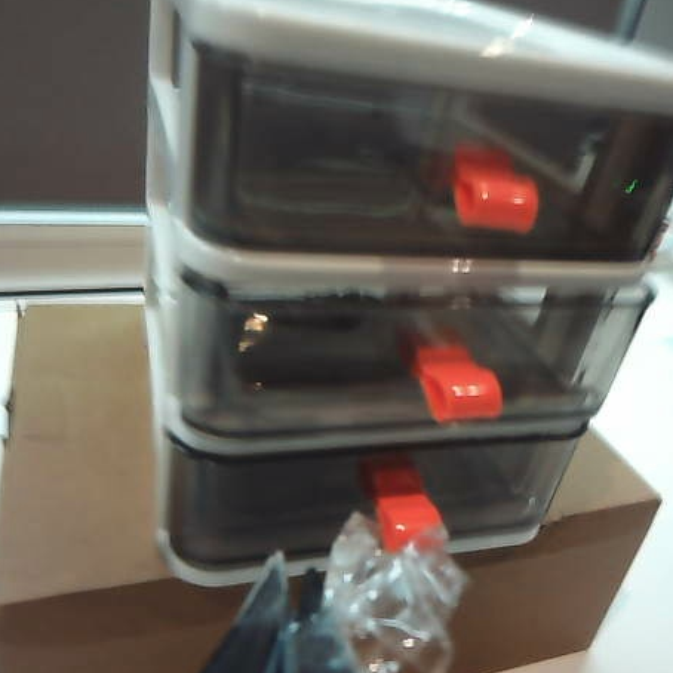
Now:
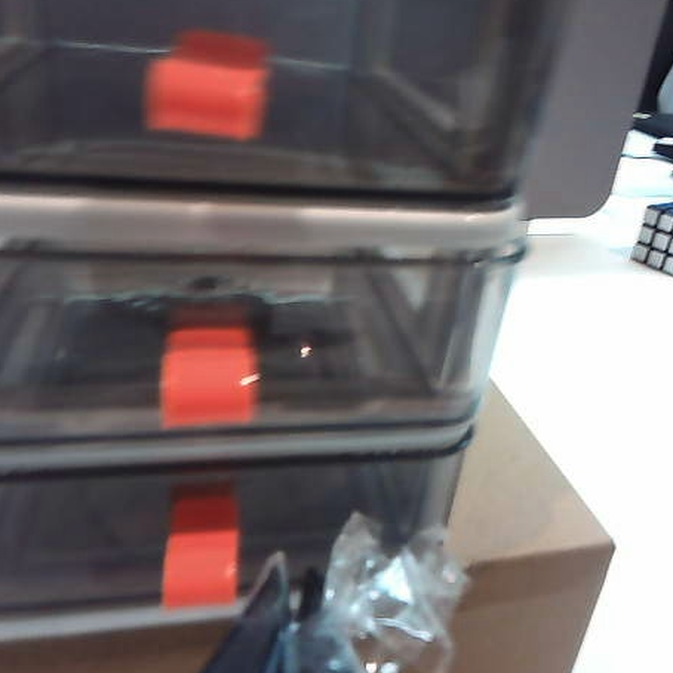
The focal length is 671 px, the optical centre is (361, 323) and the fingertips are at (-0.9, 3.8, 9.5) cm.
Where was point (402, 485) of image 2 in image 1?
[514, 461]
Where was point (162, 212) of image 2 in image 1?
[434, 272]
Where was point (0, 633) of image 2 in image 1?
[236, 578]
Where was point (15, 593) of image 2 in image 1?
[250, 546]
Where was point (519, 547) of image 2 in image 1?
[592, 504]
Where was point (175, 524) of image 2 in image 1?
[379, 489]
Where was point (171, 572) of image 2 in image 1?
[382, 525]
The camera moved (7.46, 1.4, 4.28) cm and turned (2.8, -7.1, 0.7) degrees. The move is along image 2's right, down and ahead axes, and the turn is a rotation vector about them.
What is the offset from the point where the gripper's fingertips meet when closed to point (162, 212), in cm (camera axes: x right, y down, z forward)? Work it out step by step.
Match in image 1: (434, 272)
Lens distortion: small
Without the rotation = (434, 272) rotated by (-2.8, 7.1, -0.7) degrees = (519, 303)
Parallax in x = 519 - 162 = 357 px
Pixels from centre = 519 - 361 = 158 px
Depth = (focal length * move right - pixels from centre * move ahead) / parallax = (671 * 7.46 - 158 * 4.28) / 357 = (5005.66 - 676.24) / 357 = 4329.42 / 357 = 12.1 cm
Right of the camera = (x - centre x) * depth / focal length = (162 - 361) * 12.1 / 671 = -3.6 cm
Down from the camera = (y - centre y) * depth / focal length = (212 - 323) * 12.1 / 671 = -2.0 cm
Offset = (right, down, depth) - fingertips = (-3.6, -2.0, 12.1) - (-0.9, 3.8, 9.5) = (-2.7, -5.8, 2.6) cm
If I closed now, would that point be between the fingertips? no
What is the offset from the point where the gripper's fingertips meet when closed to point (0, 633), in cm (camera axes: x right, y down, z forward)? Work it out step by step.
Match in image 1: (236, 578)
Lens distortion: small
Without the rotation = (236, 578) rotated by (-2.8, 7.1, -0.7) degrees = (322, 613)
Parallax in x = 322 - 0 = 322 px
Pixels from centre = 322 - 361 = -39 px
Depth = (focal length * move right - pixels from centre * move ahead) / parallax = (671 * 7.46 - (-39) * 4.28) / 322 = (5005.66 - (-166.92)) / 322 = 5172.58 / 322 = 16.1 cm
Right of the camera = (x - centre x) * depth / focal length = (0 - 361) * 16.1 / 671 = -8.7 cm
Down from the camera = (y - centre y) * depth / focal length = (633 - 323) * 16.1 / 671 = 7.4 cm
Offset = (right, down, depth) - fingertips = (-8.7, 7.4, 16.1) - (-0.9, 3.8, 9.5) = (-7.8, 3.6, 6.6) cm
If I closed now, would that point be between the fingertips? no
